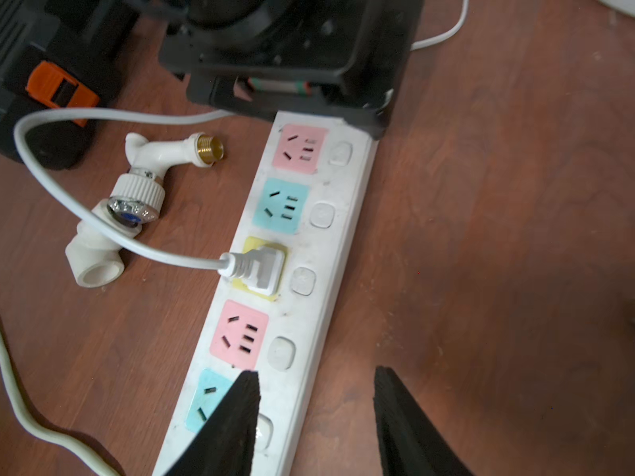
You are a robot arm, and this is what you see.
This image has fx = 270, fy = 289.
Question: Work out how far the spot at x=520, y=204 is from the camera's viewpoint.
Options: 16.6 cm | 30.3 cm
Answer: 16.6 cm

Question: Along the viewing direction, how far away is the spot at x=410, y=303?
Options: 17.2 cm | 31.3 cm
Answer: 17.2 cm

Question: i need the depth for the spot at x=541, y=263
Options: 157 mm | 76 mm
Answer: 157 mm

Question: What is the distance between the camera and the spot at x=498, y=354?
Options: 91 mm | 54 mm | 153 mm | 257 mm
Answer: 153 mm

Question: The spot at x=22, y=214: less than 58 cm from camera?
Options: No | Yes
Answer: Yes

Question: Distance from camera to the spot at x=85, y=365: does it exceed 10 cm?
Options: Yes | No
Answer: Yes

